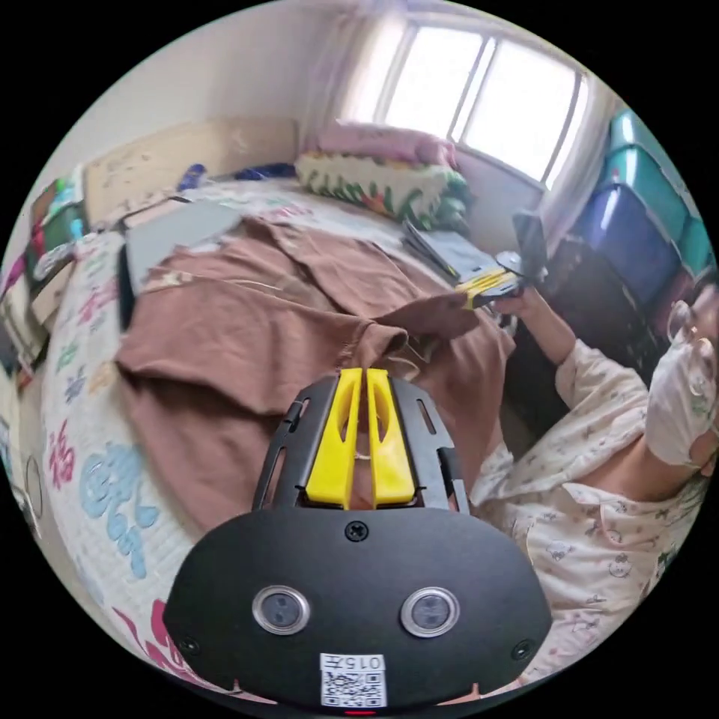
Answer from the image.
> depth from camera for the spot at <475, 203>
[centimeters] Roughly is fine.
136
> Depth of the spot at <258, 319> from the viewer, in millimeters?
371
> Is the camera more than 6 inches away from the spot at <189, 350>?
Yep.
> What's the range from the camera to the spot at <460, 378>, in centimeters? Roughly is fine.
40
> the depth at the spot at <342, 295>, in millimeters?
465
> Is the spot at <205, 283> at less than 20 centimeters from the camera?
Nope.
